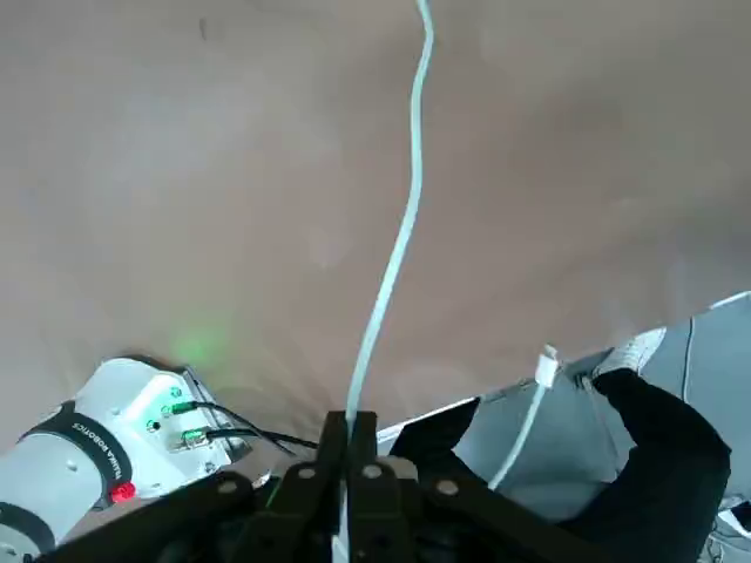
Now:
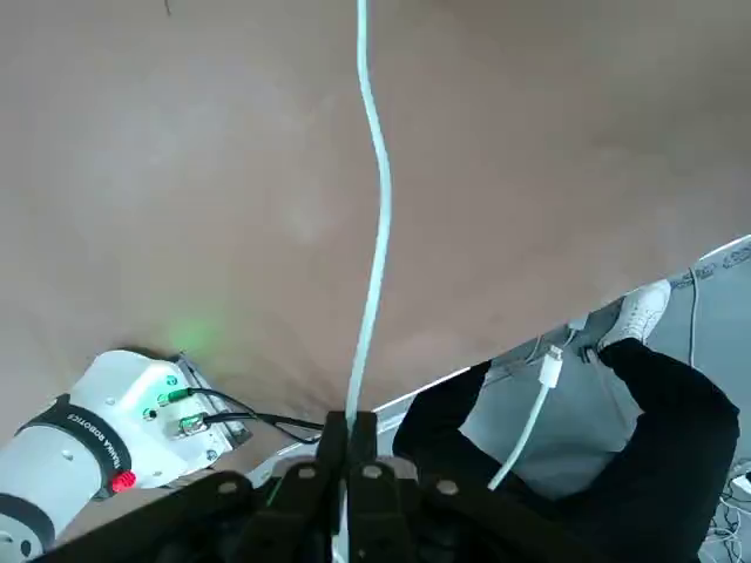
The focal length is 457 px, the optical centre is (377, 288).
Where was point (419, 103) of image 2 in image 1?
[441, 140]
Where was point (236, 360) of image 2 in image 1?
[240, 376]
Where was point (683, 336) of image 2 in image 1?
[677, 371]
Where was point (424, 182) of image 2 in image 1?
[440, 215]
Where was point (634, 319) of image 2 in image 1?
[630, 349]
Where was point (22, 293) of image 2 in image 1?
[31, 296]
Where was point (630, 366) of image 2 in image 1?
[625, 396]
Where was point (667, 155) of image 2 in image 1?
[679, 206]
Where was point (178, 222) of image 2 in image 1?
[194, 237]
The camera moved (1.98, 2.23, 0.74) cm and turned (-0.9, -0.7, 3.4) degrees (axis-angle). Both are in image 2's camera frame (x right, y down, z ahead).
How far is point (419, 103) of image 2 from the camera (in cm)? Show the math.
In image 1: (441, 140)
Lens distortion: small
With the camera's turn undone = (441, 140) rotated by (0.9, 0.7, -3.4) degrees = (438, 128)
Parallax in y = 128 - 103 = 25 px
Pixels from centre = 128 - 288 = -160 px
Depth = (focal length * move down - pixels from centre * move ahead) / parallax = (457 * 2.23 - (-160) * 0.74) / 25 = (1019.11 - (-118.4)) / 25 = 1137.51 / 25 = 45.5 cm
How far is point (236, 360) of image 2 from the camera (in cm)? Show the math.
In image 1: (240, 376)
Lens distortion: small
With the camera's turn undone = (240, 376) rotated by (0.9, 0.7, -3.4) degrees = (252, 376)
Parallax in x = 252 - 236 = 16 px
Pixels from centre = 252 - 377 = -125 px
Depth = (focal length * move right - pixels from centre * move ahead) / parallax = (457 * 1.98 - (-125) * 0.74) / 16 = (904.86 - (-92.5)) / 16 = 997.36 / 16 = 62.3 cm
